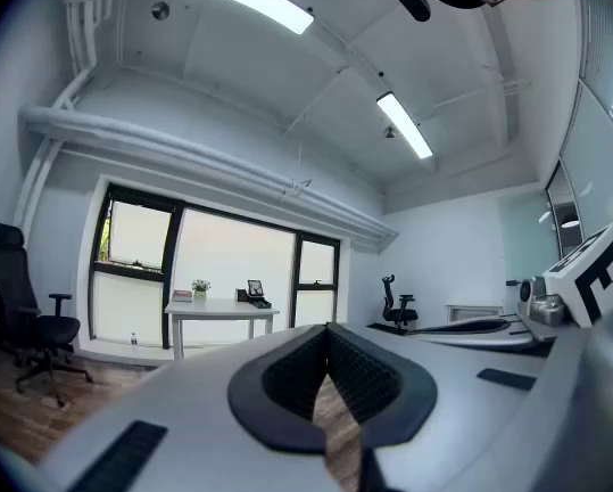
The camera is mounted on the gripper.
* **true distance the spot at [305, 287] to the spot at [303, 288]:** 0.05 m
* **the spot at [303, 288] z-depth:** 2.68 m
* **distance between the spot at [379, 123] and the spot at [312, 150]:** 1.13 m
